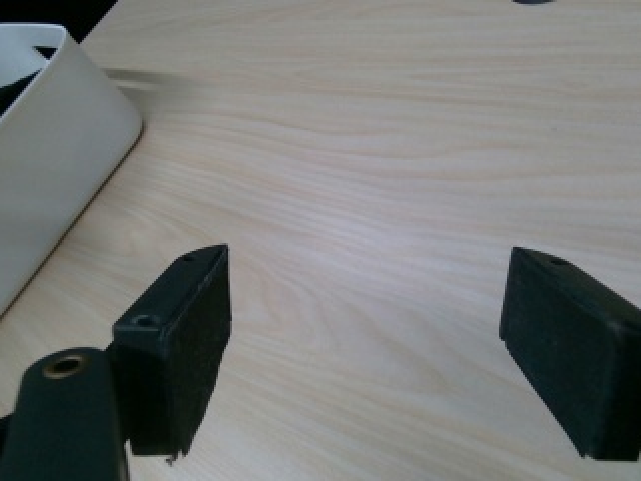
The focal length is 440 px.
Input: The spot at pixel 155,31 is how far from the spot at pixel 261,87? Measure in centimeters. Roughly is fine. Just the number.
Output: 23
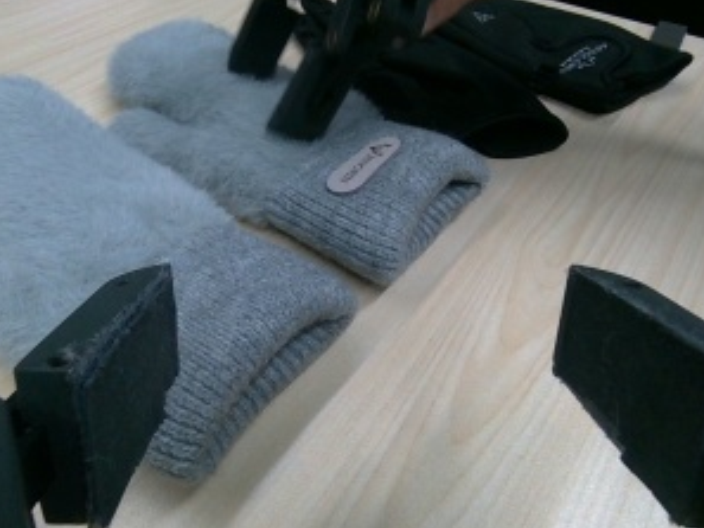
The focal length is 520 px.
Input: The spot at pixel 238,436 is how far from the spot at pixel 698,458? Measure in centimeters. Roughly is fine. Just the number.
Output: 12
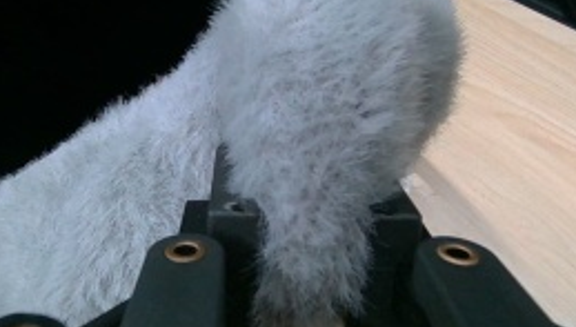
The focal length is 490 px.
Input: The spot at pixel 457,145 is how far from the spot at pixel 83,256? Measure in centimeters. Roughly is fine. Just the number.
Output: 34
